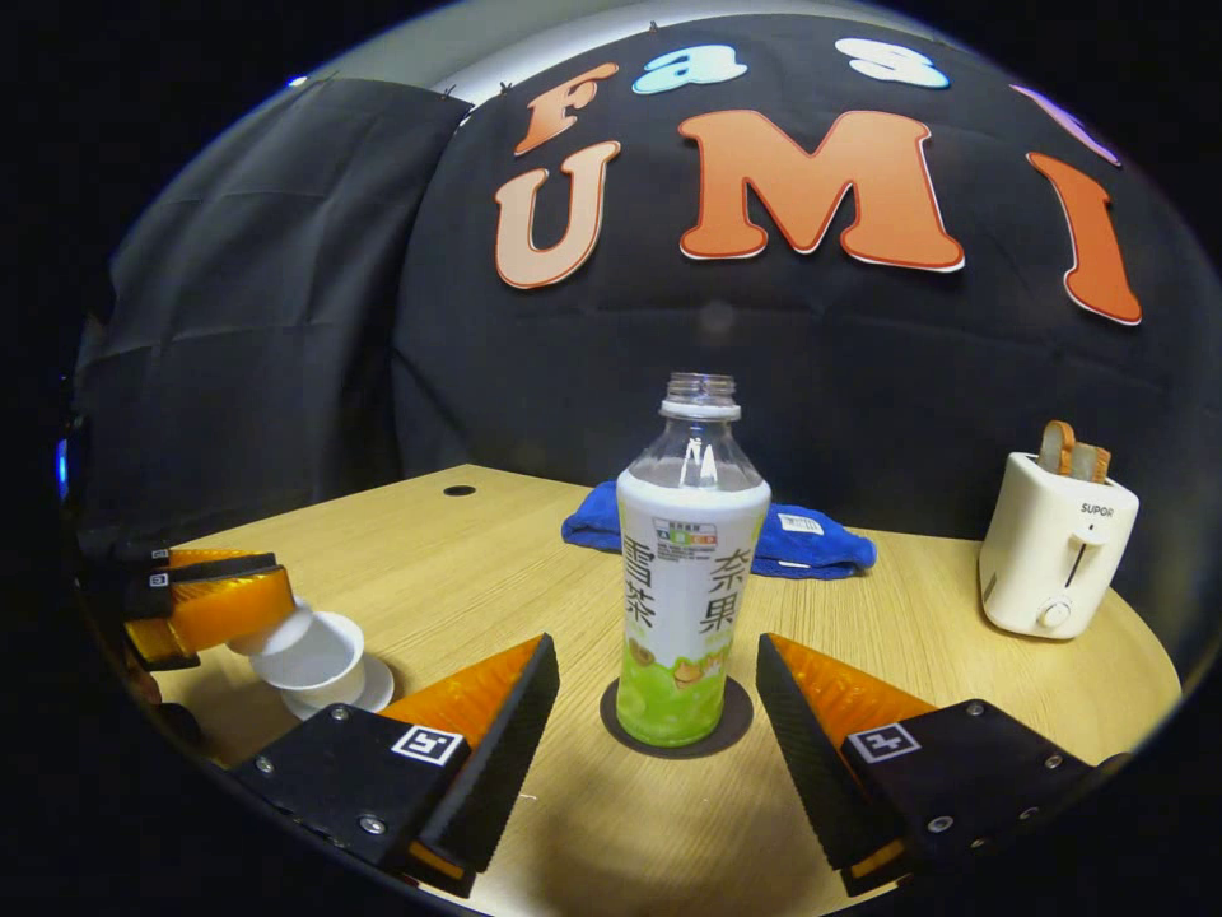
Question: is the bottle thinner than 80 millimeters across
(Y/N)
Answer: Y

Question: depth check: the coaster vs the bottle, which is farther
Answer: Ranking the coaster and the bottle by depth, the farther comes out as the coaster.

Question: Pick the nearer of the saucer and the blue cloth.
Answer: Between the saucer and the blue cloth, the one closer to the camera is the saucer.

